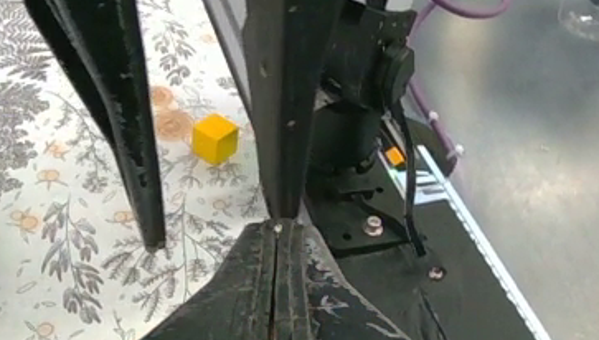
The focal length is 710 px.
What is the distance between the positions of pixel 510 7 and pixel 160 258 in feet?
1.70

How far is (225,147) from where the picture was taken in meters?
0.54

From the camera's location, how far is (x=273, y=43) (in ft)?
0.51

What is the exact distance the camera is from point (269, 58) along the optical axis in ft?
0.53

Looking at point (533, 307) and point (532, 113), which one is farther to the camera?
point (532, 113)

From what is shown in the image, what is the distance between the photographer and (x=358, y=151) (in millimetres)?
520

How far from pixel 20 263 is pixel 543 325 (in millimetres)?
335

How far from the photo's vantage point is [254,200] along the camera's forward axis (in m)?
0.52

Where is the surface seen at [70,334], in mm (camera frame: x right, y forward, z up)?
(-133, 414, -95)

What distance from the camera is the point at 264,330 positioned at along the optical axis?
8.9cm

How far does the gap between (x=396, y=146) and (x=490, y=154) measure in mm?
77

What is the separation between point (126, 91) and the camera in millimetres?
145

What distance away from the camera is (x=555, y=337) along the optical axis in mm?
452

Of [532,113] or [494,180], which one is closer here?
[494,180]

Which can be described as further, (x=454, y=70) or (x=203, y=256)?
(x=454, y=70)

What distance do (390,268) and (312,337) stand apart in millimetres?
399

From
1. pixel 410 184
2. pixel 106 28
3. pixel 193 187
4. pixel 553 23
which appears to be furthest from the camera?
pixel 553 23

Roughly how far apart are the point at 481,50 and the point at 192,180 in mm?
345

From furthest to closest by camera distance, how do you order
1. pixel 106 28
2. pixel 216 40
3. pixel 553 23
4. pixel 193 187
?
1. pixel 553 23
2. pixel 216 40
3. pixel 193 187
4. pixel 106 28

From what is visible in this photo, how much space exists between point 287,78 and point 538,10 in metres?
0.71

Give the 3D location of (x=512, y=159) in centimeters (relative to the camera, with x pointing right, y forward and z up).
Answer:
(17.5, 58.3, 0.9)

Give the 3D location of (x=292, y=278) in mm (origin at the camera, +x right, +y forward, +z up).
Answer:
(-1, 109, -16)

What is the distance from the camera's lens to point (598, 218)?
21.35 inches
